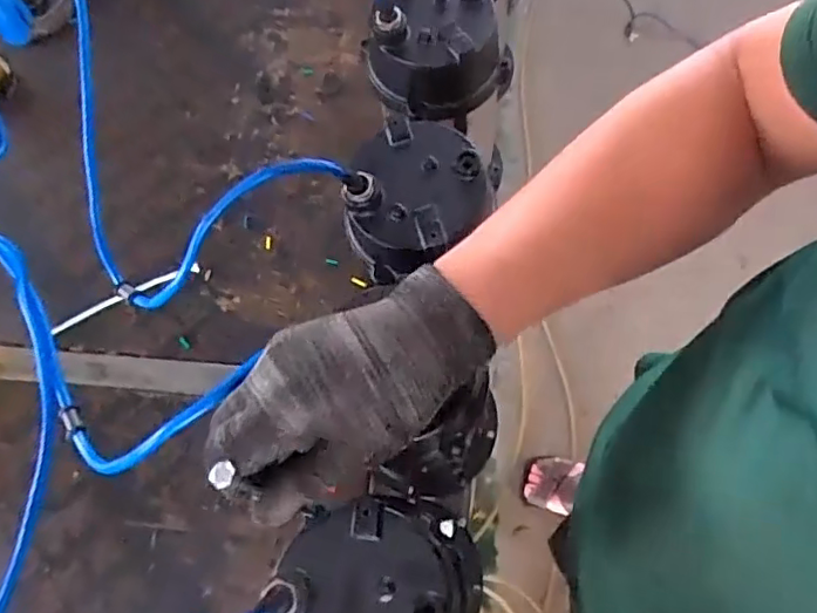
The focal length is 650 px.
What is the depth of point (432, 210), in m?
0.476
